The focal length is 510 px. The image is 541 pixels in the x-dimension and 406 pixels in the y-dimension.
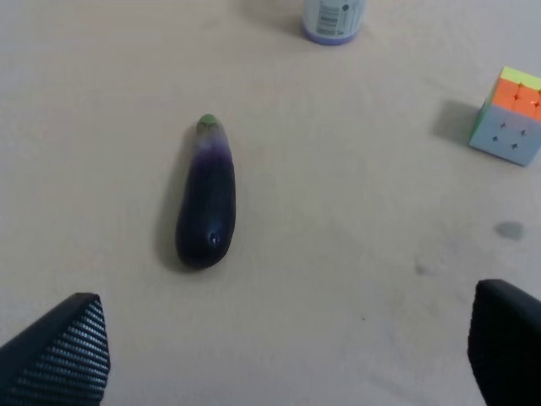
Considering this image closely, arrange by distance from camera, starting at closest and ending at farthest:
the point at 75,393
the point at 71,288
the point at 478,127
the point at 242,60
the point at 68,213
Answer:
1. the point at 75,393
2. the point at 71,288
3. the point at 68,213
4. the point at 478,127
5. the point at 242,60

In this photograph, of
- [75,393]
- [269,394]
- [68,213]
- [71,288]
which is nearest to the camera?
[75,393]

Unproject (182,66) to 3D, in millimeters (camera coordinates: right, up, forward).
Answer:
(-93, 141, 530)

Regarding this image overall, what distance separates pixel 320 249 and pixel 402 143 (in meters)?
0.145

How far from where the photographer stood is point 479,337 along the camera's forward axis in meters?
0.116

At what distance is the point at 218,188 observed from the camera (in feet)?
1.313

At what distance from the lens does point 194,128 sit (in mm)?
483

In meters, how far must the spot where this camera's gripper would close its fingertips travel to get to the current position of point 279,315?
0.269

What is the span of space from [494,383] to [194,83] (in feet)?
1.488

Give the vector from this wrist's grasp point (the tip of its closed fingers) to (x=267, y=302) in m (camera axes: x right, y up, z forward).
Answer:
(-0.008, -0.046, 0.269)

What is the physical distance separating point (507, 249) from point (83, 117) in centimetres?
39.1

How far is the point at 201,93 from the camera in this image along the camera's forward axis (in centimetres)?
51.0

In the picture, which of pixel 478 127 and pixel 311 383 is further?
pixel 478 127

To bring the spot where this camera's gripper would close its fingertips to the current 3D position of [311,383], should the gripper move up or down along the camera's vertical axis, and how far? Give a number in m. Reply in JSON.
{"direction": "down", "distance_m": 0.096}

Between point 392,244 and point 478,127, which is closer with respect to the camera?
point 392,244

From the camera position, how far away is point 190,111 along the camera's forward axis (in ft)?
1.625

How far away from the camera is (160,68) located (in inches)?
20.68

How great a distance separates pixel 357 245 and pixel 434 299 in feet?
0.236

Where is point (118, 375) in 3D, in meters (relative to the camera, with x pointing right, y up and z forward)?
(-0.105, -0.116, 0.353)

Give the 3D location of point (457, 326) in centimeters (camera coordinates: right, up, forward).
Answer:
(13.8, -9.1, 38.8)

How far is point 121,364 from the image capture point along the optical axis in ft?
1.173

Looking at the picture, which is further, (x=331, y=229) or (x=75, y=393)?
(x=331, y=229)

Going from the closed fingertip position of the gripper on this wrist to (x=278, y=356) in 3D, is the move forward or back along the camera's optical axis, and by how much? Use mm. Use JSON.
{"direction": "forward", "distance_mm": 247}

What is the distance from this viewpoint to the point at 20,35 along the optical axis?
21.25 inches

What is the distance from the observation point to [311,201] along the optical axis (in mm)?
444

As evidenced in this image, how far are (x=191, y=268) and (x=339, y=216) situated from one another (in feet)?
0.431

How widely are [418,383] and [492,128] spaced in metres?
0.237
